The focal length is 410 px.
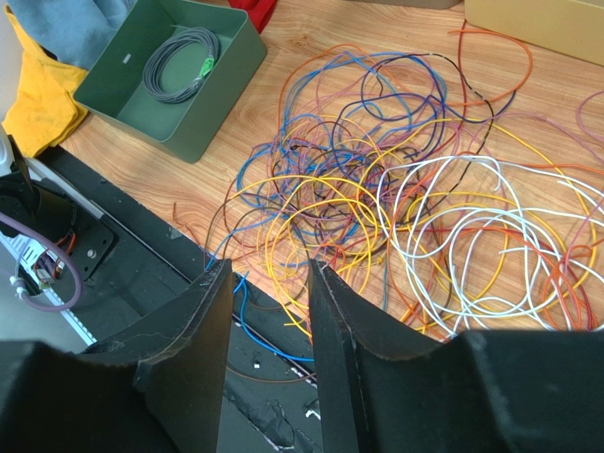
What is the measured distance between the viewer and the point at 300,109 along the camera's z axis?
460mm

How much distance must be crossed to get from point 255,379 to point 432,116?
29.8 centimetres

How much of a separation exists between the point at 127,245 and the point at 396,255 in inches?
12.56

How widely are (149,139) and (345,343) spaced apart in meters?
0.451

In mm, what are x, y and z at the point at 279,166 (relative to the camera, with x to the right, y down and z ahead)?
(-26, -66, 443)

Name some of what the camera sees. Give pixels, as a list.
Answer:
- tangled cables [402,189]

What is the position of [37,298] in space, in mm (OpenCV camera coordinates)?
(-346, 94, 501)

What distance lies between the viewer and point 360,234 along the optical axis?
0.383 meters

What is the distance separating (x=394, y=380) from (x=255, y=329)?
0.359 m

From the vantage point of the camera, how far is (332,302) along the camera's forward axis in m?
0.101

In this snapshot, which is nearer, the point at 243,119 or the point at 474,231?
the point at 474,231

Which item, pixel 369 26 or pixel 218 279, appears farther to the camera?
pixel 369 26

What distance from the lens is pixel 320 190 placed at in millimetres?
414

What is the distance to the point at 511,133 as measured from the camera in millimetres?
371

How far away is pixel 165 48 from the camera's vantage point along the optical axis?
56.6cm

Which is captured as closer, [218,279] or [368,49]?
[218,279]

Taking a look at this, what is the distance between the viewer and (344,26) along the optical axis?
0.478 m

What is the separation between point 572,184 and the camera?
34.1cm
